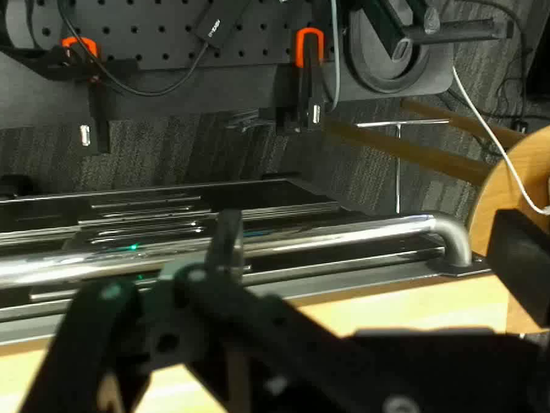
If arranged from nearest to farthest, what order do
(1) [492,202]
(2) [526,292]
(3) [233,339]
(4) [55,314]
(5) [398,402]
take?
(5) [398,402]
(3) [233,339]
(2) [526,292]
(4) [55,314]
(1) [492,202]

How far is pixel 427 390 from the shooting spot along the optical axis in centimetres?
7.6

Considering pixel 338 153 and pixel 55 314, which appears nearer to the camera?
pixel 55 314

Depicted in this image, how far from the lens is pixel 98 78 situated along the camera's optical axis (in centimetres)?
41.6

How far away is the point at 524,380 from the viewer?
0.248 feet

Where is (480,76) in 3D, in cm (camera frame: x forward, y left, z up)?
(125.2, -58.3, 36.9)

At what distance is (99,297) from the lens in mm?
104

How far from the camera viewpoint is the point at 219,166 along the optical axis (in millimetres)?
1111

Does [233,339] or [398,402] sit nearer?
[398,402]

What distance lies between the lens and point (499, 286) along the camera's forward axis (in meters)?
0.456

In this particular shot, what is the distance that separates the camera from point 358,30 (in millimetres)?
471

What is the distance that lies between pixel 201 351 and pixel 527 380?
7.5 cm

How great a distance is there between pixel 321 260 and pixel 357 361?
37.6 centimetres

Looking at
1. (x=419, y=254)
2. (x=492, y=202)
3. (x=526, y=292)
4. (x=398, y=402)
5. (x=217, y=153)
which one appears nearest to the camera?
(x=398, y=402)

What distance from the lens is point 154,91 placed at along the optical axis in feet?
1.474

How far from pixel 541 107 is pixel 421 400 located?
1482 mm

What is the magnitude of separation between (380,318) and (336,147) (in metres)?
0.818

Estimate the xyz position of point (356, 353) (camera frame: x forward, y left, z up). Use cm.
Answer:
(7.7, -1.4, -2.6)

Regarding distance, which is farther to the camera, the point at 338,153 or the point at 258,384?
the point at 338,153

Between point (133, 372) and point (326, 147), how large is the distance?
1121mm

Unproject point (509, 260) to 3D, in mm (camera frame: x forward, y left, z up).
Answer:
(144, -77, -18)

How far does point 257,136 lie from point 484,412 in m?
1.071

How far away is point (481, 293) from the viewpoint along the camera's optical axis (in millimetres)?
448
